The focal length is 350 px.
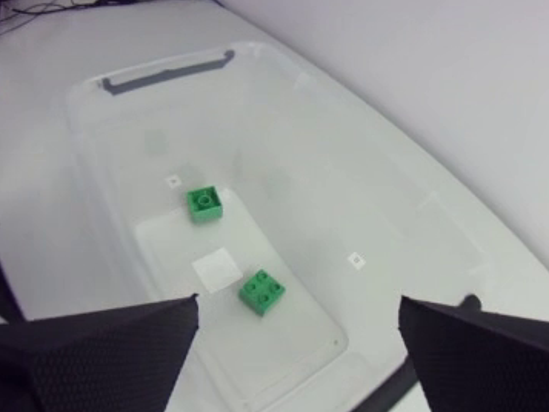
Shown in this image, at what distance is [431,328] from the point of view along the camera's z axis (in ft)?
0.265

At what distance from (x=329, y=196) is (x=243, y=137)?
12.2cm

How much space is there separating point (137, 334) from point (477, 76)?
1.738 ft

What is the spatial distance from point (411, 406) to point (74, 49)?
2.604 ft

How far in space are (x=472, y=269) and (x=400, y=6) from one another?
45.5 cm

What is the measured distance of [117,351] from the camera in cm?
6.4

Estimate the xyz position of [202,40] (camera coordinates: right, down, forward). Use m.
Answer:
(-0.151, -0.334, 0.644)

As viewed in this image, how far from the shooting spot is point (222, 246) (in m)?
0.365

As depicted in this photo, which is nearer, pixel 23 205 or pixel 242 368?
pixel 242 368

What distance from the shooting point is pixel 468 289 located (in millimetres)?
201

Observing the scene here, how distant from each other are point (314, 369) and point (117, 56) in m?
0.610

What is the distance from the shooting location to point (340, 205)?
287 mm

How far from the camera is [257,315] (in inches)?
12.78

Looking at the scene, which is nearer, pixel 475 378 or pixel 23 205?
pixel 475 378

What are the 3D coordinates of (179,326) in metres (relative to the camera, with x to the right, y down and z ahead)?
(-0.027, 0.033, 0.091)

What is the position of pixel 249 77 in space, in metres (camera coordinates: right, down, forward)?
(-0.024, -0.121, 0.314)

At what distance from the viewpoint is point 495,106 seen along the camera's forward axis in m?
0.424

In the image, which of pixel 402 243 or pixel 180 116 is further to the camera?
pixel 180 116

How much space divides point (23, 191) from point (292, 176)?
1.102ft

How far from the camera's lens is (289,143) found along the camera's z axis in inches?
12.23

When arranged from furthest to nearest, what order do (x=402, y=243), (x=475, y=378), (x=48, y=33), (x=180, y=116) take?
(x=48, y=33), (x=180, y=116), (x=402, y=243), (x=475, y=378)

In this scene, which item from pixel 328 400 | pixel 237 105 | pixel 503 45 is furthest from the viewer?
pixel 503 45

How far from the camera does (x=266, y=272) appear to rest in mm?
331
